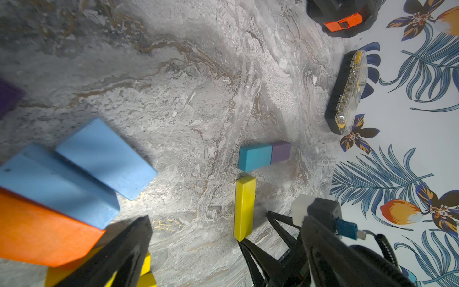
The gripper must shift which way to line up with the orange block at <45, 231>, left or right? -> left
